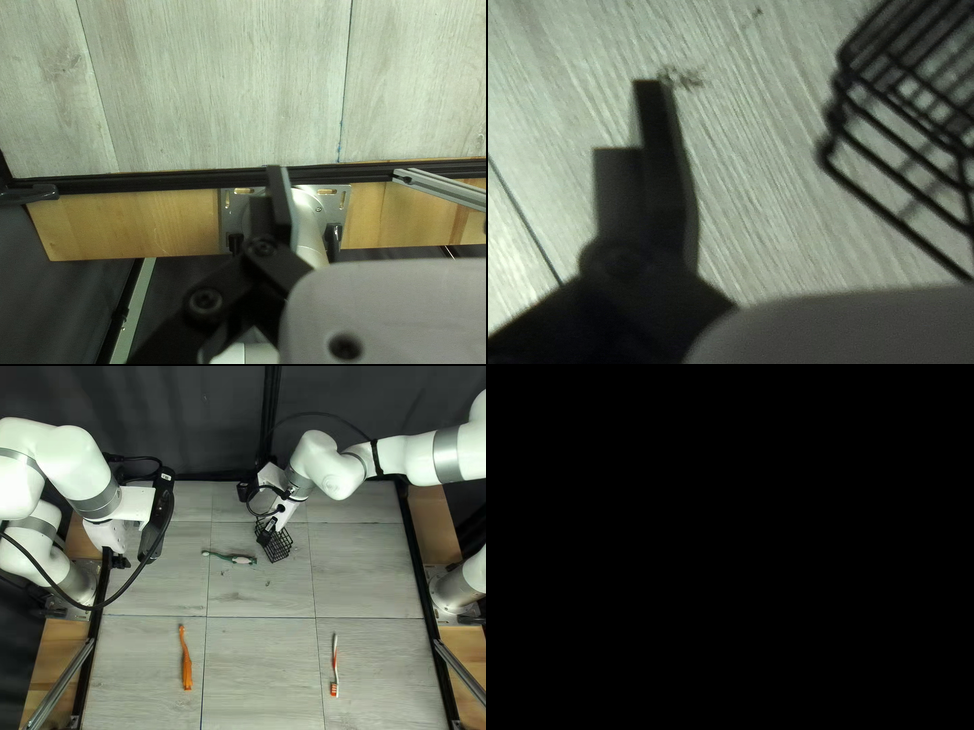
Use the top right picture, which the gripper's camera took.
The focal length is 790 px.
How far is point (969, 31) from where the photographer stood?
0.289m

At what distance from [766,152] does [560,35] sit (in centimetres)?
9.5

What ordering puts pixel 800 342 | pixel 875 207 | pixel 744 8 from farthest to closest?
pixel 875 207 → pixel 744 8 → pixel 800 342

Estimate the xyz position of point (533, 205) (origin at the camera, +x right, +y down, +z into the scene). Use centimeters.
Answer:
(-8.9, 1.1, 35.4)

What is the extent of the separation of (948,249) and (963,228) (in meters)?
0.011

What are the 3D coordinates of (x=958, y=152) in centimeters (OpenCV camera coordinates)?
(8.0, -1.2, 30.9)

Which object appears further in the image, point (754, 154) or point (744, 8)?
point (754, 154)

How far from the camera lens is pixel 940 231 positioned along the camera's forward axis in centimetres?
32.6

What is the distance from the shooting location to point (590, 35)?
313 millimetres

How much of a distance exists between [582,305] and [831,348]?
0.038 m

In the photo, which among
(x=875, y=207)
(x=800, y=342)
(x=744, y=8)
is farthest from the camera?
(x=875, y=207)

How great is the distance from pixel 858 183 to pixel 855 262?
0.035m

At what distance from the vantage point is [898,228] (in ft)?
1.068

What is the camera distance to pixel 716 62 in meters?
0.310

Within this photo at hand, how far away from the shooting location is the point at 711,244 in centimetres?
34.7

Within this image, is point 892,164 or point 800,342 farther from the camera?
point 892,164

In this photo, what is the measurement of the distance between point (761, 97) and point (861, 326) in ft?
0.763

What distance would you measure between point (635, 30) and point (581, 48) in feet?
0.082

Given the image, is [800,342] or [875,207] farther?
[875,207]

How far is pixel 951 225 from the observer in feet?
1.058

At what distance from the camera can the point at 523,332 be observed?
0.104m

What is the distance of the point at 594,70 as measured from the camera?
0.320 meters

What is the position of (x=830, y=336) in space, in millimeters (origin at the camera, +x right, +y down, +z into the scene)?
(9, 15, 84)
